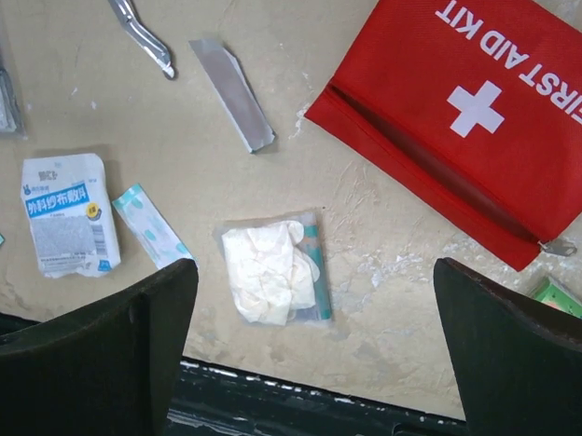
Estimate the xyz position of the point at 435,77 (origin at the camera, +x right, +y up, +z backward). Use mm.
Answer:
(92, 89, -253)

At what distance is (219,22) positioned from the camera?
0.308 meters

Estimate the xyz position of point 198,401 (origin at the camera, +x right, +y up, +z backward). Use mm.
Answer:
(-91, -181, -401)

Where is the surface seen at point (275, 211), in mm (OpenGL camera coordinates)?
(-12, 5, -330)

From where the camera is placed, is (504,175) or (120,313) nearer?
(120,313)

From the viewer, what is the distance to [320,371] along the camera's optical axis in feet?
1.159

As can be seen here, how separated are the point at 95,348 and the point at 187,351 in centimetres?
33.3

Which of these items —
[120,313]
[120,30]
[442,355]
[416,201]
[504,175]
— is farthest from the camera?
[120,30]

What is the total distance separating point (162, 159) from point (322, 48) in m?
0.162

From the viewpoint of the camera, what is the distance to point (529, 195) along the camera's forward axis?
0.248m

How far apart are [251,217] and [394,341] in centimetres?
15.5

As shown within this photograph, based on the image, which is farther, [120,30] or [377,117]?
[120,30]

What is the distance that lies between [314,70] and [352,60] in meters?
0.037

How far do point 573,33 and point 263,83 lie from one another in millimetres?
203

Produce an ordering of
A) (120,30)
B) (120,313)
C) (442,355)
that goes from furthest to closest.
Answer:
1. (120,30)
2. (442,355)
3. (120,313)

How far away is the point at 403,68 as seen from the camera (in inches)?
10.06

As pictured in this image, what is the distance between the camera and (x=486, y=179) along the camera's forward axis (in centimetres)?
25.3

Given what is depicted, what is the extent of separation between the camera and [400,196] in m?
0.294

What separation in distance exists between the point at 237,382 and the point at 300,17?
1.040 ft

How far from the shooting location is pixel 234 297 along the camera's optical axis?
1.146 feet

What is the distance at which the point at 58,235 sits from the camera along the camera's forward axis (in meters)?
0.386

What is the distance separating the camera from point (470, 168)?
0.834ft

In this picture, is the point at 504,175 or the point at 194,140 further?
the point at 194,140
